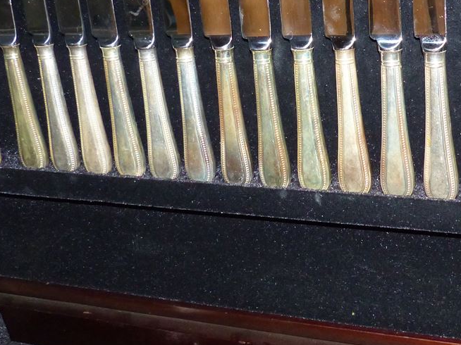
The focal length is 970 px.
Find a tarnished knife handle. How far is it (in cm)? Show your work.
Location: (438, 132)
Edges: (435, 51), (441, 198)
Size in the image = √((441 - 435)² + (198 - 51)²) = 147 px
Physical size ≈ 10.0 cm
Depth = focal length · physical size / size in the image = 970 · 10.0 / 147 = 66.0 cm
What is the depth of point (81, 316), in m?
0.82
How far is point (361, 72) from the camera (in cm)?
68.3
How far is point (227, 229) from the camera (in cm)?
76.7
